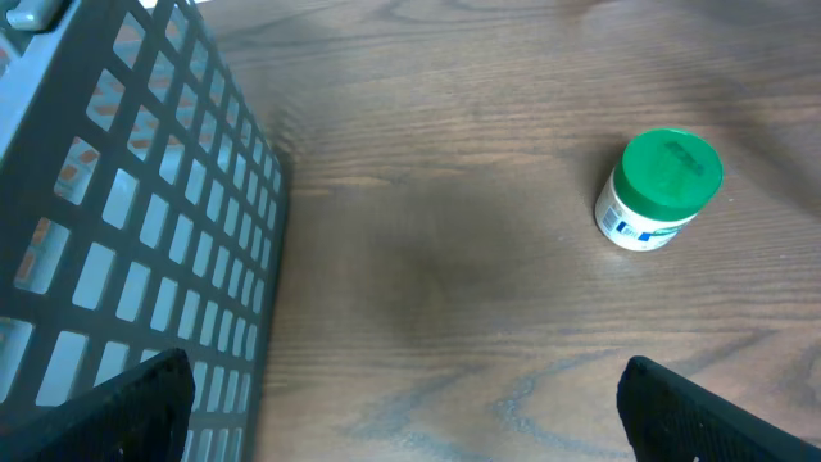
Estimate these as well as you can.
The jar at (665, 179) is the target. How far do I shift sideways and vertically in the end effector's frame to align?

Right 175 millimeters, down 22 millimeters

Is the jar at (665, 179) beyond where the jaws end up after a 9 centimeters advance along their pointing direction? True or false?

True

